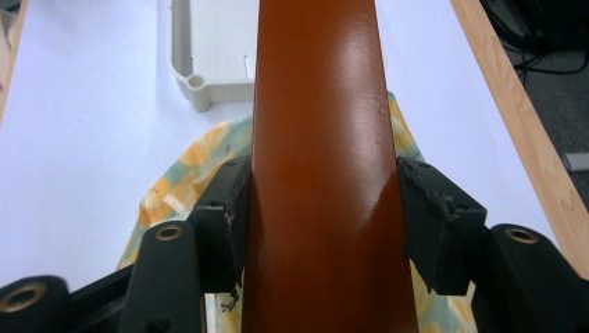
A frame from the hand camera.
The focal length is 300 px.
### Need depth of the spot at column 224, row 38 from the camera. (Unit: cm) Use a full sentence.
The distance between the lens and the spot at column 224, row 38 is 32.3cm.

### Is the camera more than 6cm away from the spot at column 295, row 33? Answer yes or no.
Yes.

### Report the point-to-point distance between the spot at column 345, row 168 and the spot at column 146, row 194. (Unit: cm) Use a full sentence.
The spot at column 345, row 168 and the spot at column 146, row 194 sit about 20.3cm from each other.

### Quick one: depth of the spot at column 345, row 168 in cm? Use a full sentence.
The z-distance from the camera to the spot at column 345, row 168 is 8.8cm.

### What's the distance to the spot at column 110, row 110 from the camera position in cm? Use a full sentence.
Looking through the camera, the spot at column 110, row 110 is about 27.4cm away.

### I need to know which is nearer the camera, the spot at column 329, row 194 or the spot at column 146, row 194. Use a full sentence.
The nearer to the camera, of the spot at column 329, row 194 and the spot at column 146, row 194, is the spot at column 329, row 194.

